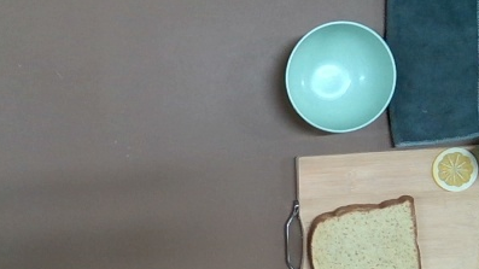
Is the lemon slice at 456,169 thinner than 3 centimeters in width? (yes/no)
no
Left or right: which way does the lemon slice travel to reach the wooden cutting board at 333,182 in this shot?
left
